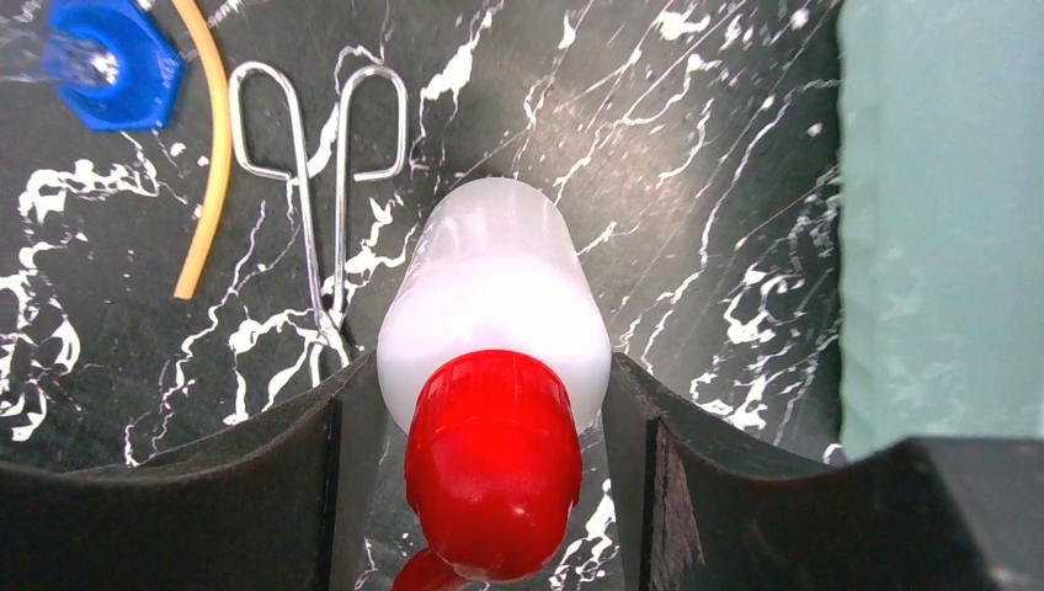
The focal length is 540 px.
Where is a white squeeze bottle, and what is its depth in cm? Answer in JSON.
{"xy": [494, 337], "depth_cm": 11.5}
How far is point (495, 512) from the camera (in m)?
0.088
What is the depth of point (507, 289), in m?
0.120
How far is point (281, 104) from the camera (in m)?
0.234
